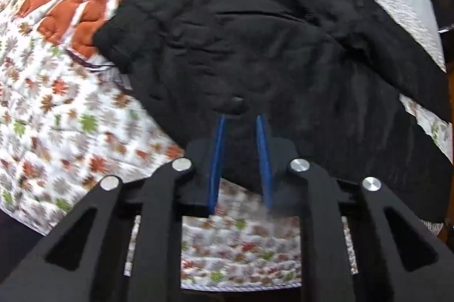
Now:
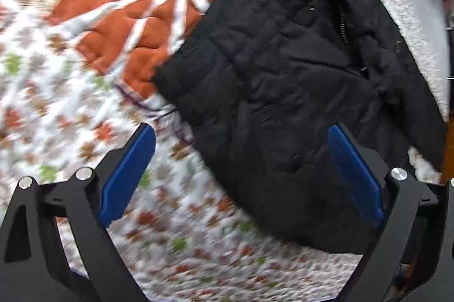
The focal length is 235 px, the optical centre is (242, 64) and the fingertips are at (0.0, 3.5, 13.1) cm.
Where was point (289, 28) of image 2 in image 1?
out of view
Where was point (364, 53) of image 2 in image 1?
[308, 3]
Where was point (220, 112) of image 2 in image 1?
[144, 56]
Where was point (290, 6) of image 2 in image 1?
out of view
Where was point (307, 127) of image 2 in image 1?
[244, 70]
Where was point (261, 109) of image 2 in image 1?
[187, 54]
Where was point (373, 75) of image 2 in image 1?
[323, 22]
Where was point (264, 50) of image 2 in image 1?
[186, 7]
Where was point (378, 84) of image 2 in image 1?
[333, 30]
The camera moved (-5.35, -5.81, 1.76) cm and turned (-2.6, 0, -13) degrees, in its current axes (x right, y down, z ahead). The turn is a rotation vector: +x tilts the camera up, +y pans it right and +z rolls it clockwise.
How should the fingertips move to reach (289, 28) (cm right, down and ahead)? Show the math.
In image 1: out of view, so can't triangulate
Depth by eye ≈ 20.2 cm
Right of the camera ≈ 4.2 cm
Down from the camera ≈ -3.1 cm
Offset = (right, down, depth) - fingertips = (4.2, -3.1, 20.2) - (0.0, 3.5, 13.1) = (4.2, -6.6, 7.1) cm
Between the fingers? no
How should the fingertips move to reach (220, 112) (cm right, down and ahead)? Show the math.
In image 1: (144, 56)
Lens distortion: small
Corrected for the turn = (144, 56) rotated by (2.6, 0, 13) degrees = (149, 23)
Shift in y = 23 - 112 = -89 px
Pixels from centre = 23 - 64 = -41 px
Depth = (focal length × move down - pixels from centre × move ahead) / shift = (235 × (-5.81) - (-41) × 1.76) / (-89) = (-1365.35 - (-72.16)) / (-89) = -1293.19 / (-89) = 14.5 cm
Right of the camera = (x - centre x) × depth / focal length = (220 - 242) × 14.5 / 235 = -1.4 cm
Down from the camera = (y - centre y) × depth / focal length = (112 - 64) × 14.5 / 235 = 3.0 cm
Offset = (right, down, depth) - fingertips = (-1.4, 3.0, 14.5) - (0.0, 3.5, 13.1) = (-1.4, -0.5, 1.4) cm
Between the fingers? no
